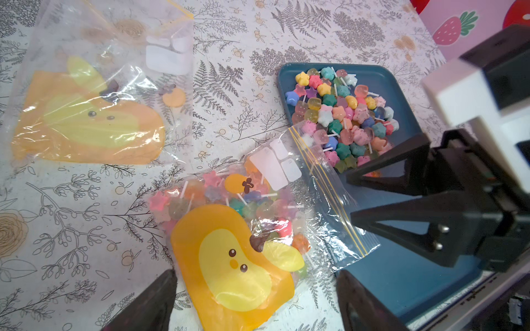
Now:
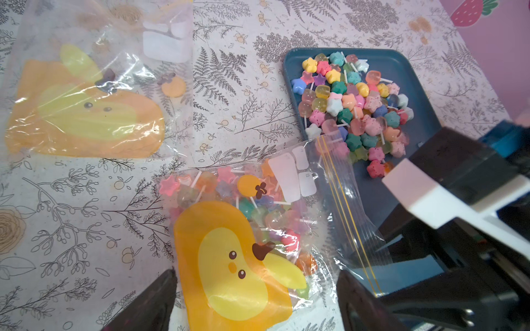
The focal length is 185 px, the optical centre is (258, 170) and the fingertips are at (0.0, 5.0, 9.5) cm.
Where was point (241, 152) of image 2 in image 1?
[237, 160]
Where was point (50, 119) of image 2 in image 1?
[56, 127]
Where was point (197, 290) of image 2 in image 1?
[202, 289]
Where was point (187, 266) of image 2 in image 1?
[188, 268]
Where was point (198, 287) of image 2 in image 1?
[203, 286]
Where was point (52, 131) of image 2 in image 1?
[57, 138]
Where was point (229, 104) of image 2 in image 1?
[226, 114]
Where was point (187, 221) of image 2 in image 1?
[184, 227]
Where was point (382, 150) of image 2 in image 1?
[369, 158]
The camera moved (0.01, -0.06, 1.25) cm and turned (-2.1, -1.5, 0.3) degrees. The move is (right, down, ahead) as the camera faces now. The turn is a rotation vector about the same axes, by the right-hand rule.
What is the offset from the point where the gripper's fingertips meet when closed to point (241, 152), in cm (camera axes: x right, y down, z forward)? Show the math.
Same point in image 1: (237, 160)
Lens distortion: small
Without the rotation = (237, 160) rotated by (2.1, 1.5, -0.3) degrees = (242, 153)
Disparity in x = 242 - 241 = 1 px, too small to triangulate
Estimated depth ≈ 23.1 cm
Right of the camera ≈ -2.2 cm
Down from the camera ≈ -2.1 cm
Offset = (right, down, depth) - fingertips = (-2.2, -2.1, 23.1) - (0.0, 5.0, 9.5) = (-2.2, -7.1, 13.6) cm
Between the fingers? no
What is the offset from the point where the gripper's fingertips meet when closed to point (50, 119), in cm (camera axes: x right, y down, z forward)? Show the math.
Same point in image 1: (56, 127)
Lens distortion: small
Without the rotation = (56, 127) rotated by (2.1, 1.5, -0.3) degrees = (64, 122)
Disparity in x = 64 - 50 = 14 px
Pixels from centre = 64 - 258 = -194 px
Depth = (focal length · move right - pixels from centre · move ahead) / disparity = (185 · 0.01 - (-194) · 1.25) / 14 = (1.85 - (-242.5)) / 14 = 244.35 / 14 = 17.5 cm
Right of the camera ≈ -19.7 cm
Down from the camera ≈ -4.6 cm
Offset = (right, down, depth) - fingertips = (-19.7, -4.6, 17.5) - (0.0, 5.0, 9.5) = (-19.7, -9.6, 8.0) cm
Between the fingers? no
